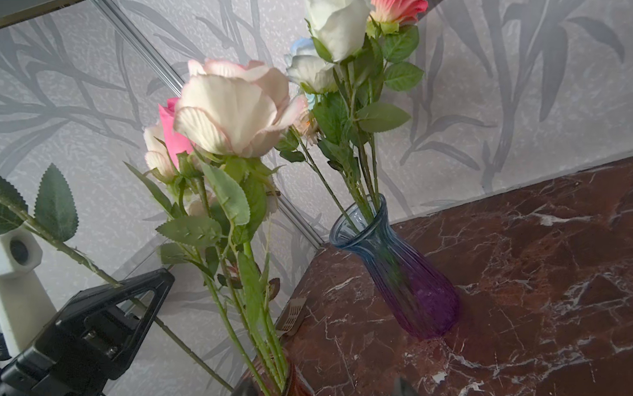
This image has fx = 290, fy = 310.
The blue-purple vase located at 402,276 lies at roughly 42.9 cm from the camera.
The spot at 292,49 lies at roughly 35.0 cm from the camera.
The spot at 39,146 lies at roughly 69.4 cm from the camera.
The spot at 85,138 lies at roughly 75.3 cm from the camera.
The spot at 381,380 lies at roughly 46.2 cm from the camera.
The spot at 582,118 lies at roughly 49.7 cm from the camera.
